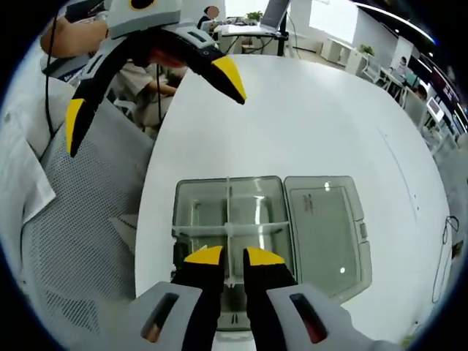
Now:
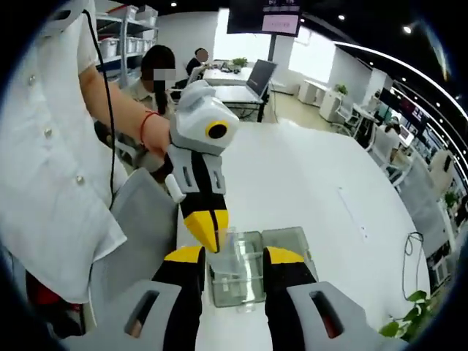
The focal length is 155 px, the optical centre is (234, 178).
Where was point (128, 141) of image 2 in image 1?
[128, 97]
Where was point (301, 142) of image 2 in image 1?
[332, 79]
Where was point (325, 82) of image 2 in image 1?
[350, 42]
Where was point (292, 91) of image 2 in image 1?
[315, 49]
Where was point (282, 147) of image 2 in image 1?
[309, 78]
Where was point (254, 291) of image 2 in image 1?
hidden
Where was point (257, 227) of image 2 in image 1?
[277, 172]
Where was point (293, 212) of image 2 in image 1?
[334, 154]
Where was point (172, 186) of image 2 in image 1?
moved
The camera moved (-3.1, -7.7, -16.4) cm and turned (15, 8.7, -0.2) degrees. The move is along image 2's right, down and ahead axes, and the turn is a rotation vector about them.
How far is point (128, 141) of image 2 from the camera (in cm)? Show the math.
Match in image 1: (128, 97)
Lens distortion: too large to triangulate
Estimated depth ≈ 85.2 cm
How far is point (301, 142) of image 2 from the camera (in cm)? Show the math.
Match in image 1: (332, 79)
Lens distortion: too large to triangulate
Estimated depth ≈ 72.3 cm
